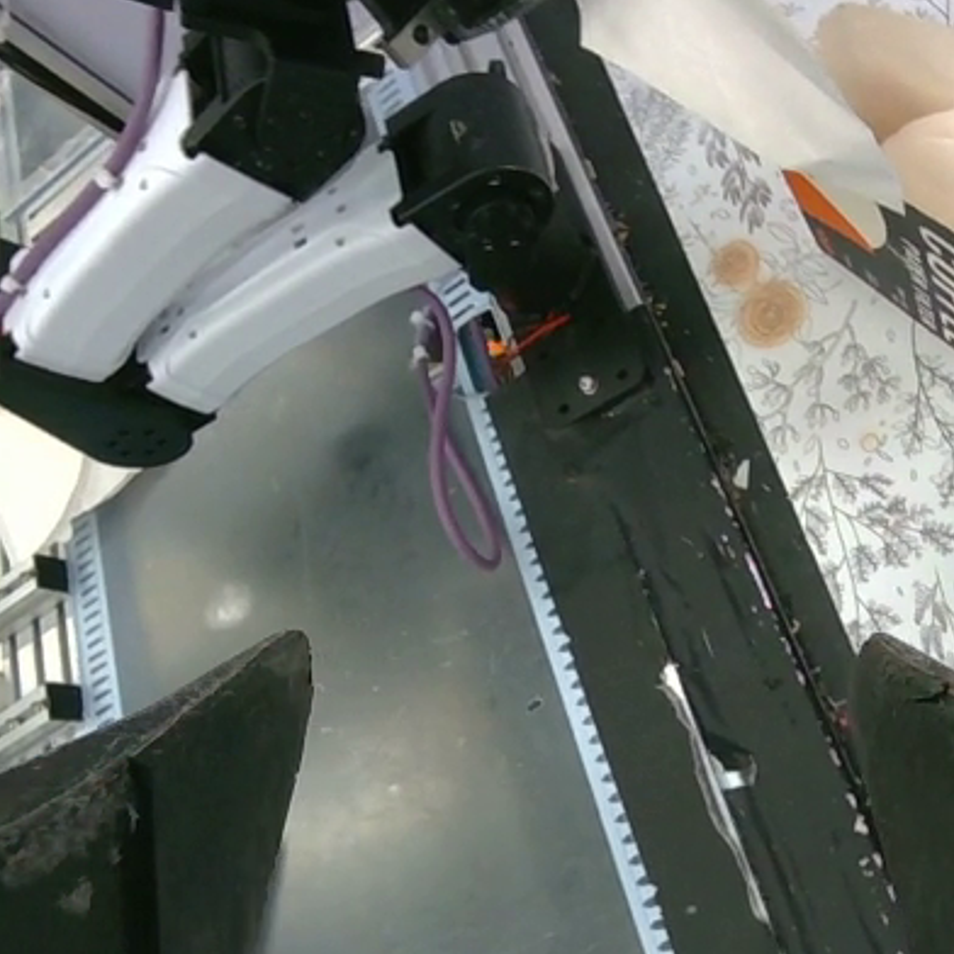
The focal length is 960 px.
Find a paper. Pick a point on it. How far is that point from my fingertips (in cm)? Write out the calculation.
Where the fingertips would meet: pixel (576, 656), depth ≈ 14.9 cm
Paper: pixel (672, 18), depth ≈ 24.3 cm
Ahead = object depth − fingertip depth = 24.3 − 14.9 = 9.4 cm
Right of the fingertips ≈ 2.3 cm
Down from the fingertips ≈ -15.2 cm
Total distance = √(ahead² + right² + down²) = √(9.4² + 2.3² + (-15.2)²) = 18.0 cm
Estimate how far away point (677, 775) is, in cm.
48.7
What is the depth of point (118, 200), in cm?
42.5
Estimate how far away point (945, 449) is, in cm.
46.7
